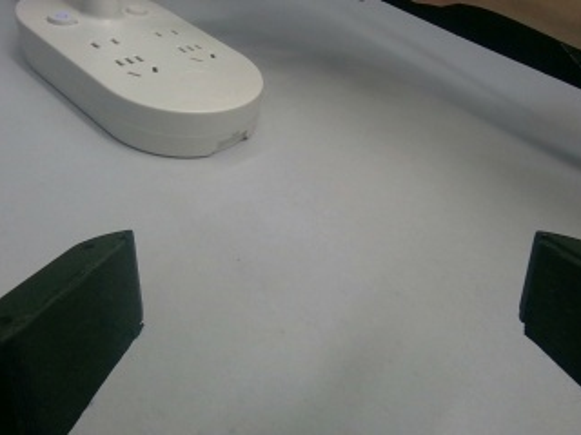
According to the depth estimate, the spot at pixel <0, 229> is 16.5 cm from the camera.
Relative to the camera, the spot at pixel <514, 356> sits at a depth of 17.7 cm.
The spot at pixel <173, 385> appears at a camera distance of 13.7 cm.
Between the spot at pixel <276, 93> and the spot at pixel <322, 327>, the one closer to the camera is the spot at pixel <322, 327>.
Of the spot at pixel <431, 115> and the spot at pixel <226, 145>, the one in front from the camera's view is the spot at pixel <226, 145>.
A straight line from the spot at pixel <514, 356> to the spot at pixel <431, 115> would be 21.6 cm long.
